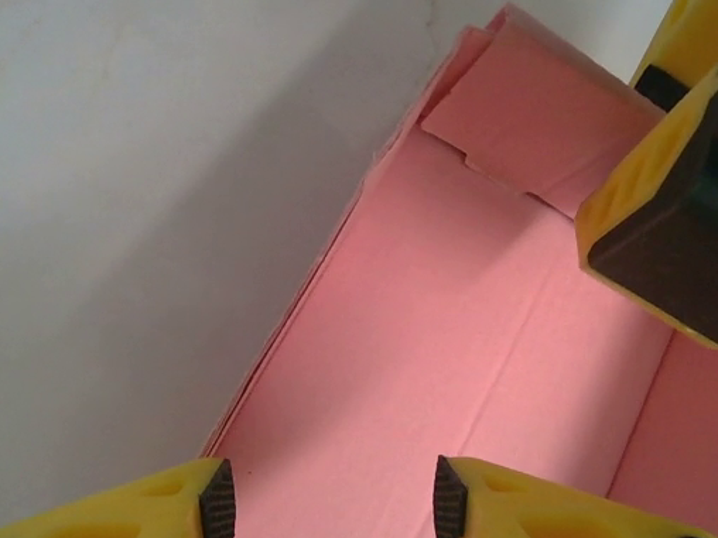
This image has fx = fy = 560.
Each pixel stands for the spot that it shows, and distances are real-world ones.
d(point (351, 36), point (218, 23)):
3.5 centimetres
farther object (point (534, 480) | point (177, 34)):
point (177, 34)
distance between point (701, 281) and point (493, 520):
5.1 centimetres
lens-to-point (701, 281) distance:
8.9 centimetres
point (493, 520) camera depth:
6.9 centimetres
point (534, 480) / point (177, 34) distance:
12.6 centimetres
